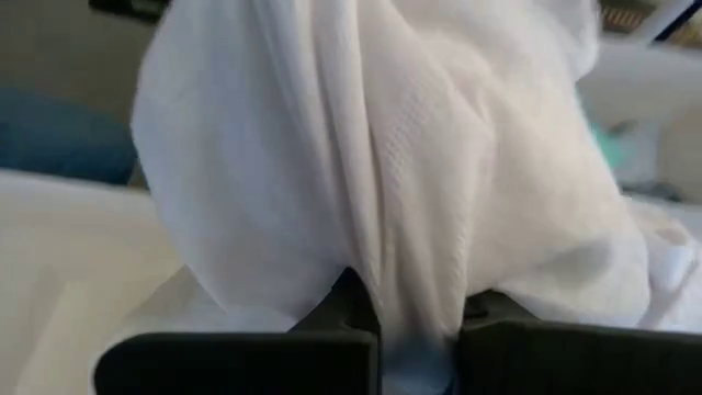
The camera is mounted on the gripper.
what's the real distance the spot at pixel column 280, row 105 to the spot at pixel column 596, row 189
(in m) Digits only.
0.075
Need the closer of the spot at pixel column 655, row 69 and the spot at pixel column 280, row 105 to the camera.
spot at pixel column 280, row 105
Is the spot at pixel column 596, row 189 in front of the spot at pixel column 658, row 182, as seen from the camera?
yes
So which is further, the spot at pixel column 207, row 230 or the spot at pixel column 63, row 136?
spot at pixel column 63, row 136
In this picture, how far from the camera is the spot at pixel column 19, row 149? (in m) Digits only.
0.737
